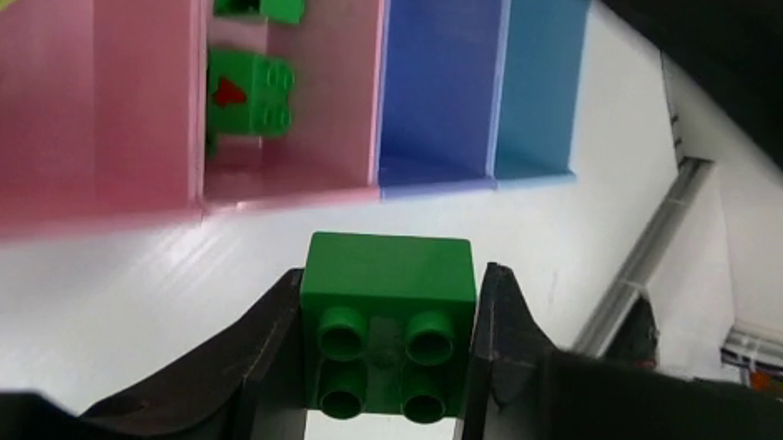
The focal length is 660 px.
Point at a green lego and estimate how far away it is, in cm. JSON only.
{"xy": [386, 301], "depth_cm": 12.3}
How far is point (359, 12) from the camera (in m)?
0.240
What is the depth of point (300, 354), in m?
0.121
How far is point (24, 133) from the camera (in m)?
0.220
